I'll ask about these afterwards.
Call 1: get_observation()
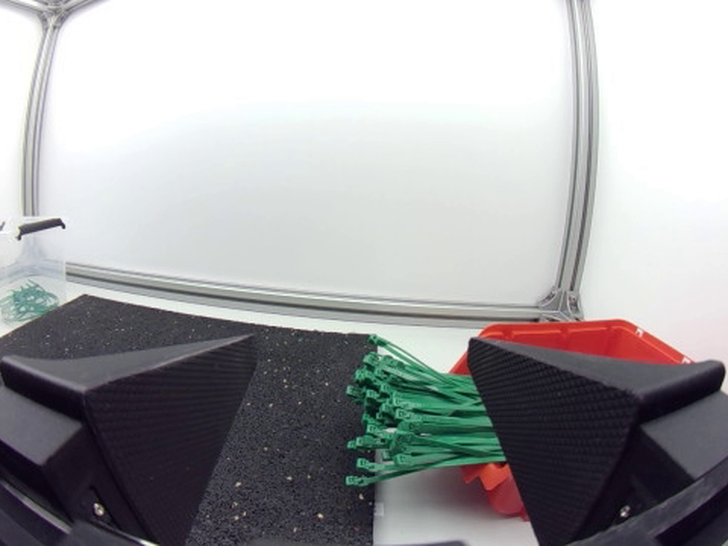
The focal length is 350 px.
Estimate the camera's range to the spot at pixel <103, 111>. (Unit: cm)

56.7 centimeters

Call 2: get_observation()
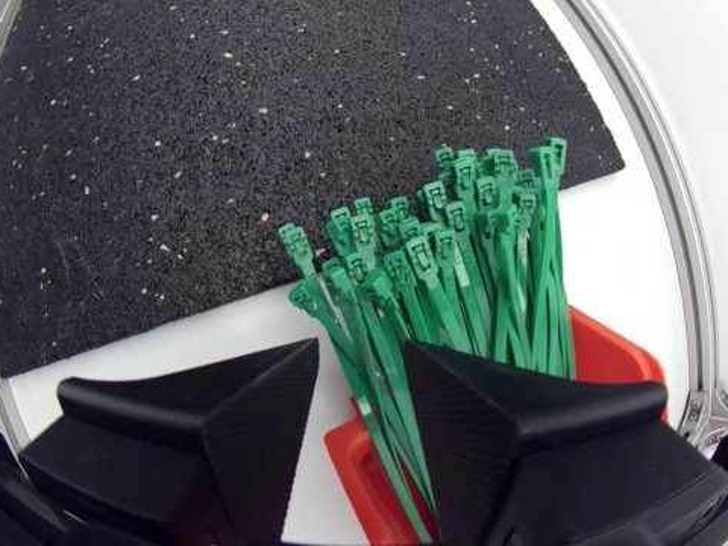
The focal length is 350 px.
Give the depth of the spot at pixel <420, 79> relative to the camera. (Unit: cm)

22.2 centimeters

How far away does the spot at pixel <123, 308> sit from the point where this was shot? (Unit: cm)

17.2 centimeters

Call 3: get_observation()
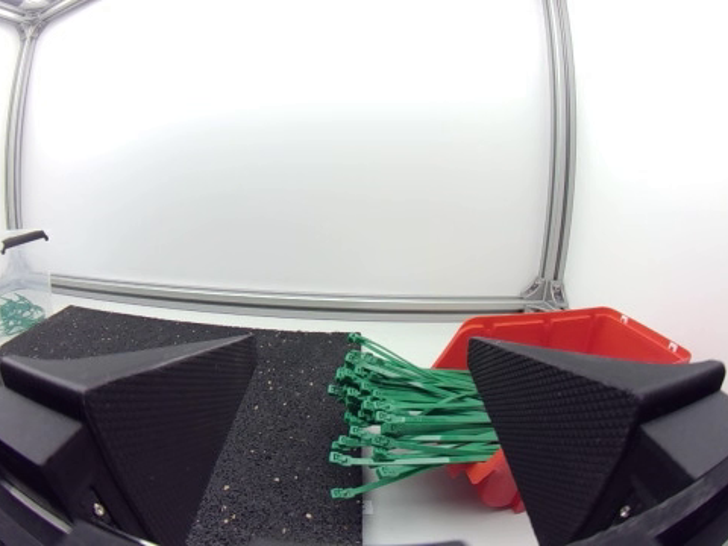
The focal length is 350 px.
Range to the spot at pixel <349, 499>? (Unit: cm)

23.0 centimeters

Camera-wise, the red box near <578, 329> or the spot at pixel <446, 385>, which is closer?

the spot at pixel <446, 385>

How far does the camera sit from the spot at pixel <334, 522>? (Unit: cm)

20.7 centimeters

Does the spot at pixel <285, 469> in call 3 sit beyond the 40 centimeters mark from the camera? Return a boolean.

false

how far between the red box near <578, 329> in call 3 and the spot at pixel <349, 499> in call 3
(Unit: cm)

28.8 centimeters

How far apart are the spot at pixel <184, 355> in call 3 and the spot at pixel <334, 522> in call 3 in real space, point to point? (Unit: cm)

21.9 centimeters

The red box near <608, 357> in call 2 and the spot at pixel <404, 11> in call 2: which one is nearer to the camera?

the red box near <608, 357> in call 2

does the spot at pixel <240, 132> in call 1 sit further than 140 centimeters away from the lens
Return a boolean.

false

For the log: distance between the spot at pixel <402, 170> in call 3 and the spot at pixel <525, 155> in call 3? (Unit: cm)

24.5 centimeters

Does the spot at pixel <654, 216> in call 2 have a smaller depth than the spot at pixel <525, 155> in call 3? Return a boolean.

true

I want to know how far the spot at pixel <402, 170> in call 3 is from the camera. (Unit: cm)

59.3 centimeters

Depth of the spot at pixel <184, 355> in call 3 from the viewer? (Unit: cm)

6.7 centimeters

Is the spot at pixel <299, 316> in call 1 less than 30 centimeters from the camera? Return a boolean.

false

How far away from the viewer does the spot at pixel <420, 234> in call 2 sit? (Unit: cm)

12.6 centimeters

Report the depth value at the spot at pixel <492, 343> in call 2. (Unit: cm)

13.6 centimeters

